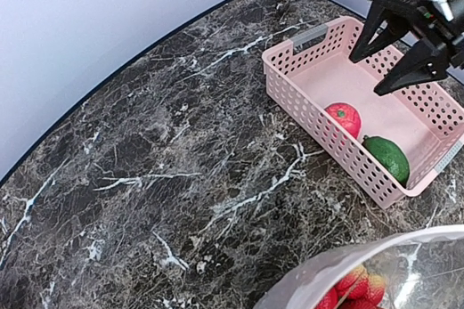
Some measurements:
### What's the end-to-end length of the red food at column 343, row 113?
5.3 centimetres

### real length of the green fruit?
7.3 centimetres

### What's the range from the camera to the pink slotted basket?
49.2 centimetres

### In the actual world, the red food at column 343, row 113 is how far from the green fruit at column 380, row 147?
7.0 centimetres

